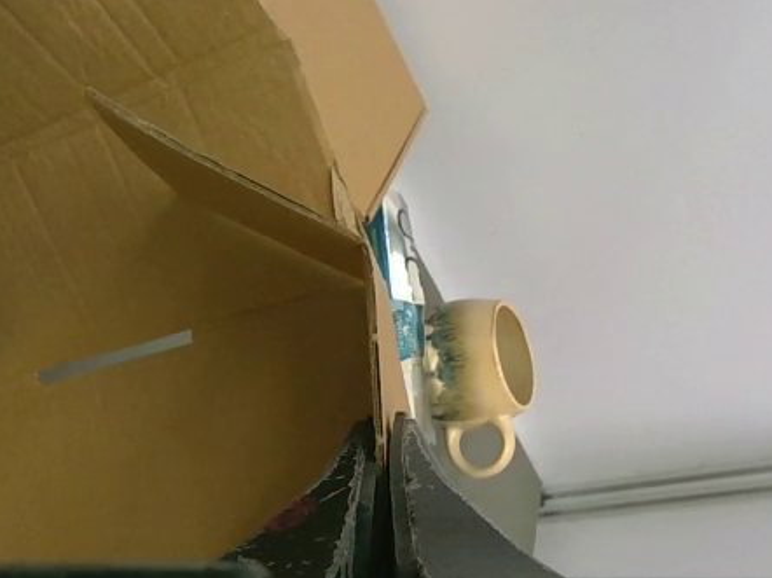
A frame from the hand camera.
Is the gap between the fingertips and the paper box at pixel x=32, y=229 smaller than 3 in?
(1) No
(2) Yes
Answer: 1
